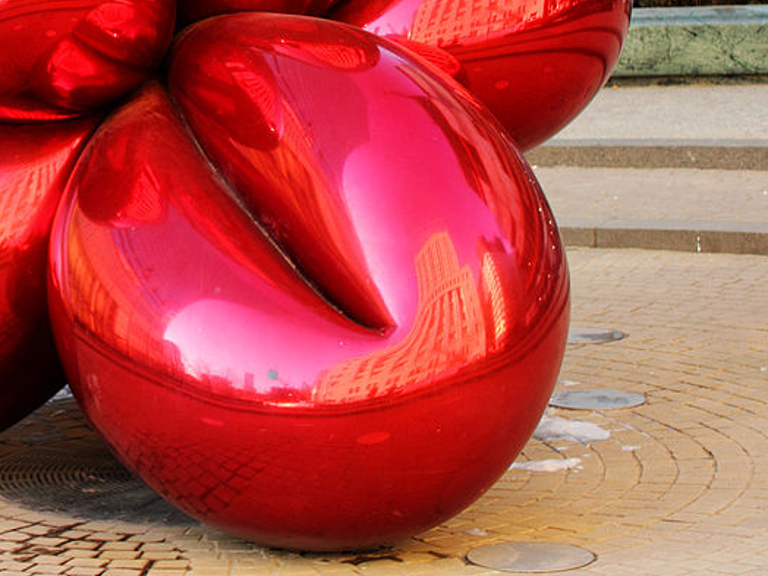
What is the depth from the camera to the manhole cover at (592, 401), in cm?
631.6
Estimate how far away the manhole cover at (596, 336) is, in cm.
737.5
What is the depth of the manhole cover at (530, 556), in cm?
460.5
